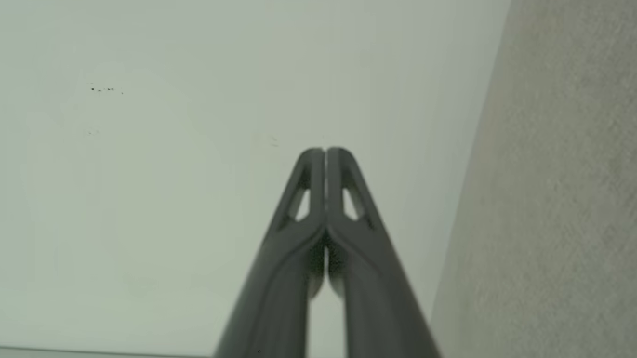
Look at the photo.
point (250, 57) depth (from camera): 60.4 centimeters.
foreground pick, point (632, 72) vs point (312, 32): Point (632, 72).
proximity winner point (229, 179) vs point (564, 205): Point (564, 205).
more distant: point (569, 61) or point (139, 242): Point (139, 242).
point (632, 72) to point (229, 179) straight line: 61.8 centimeters.
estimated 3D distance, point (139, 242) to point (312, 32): 48.9 centimeters.
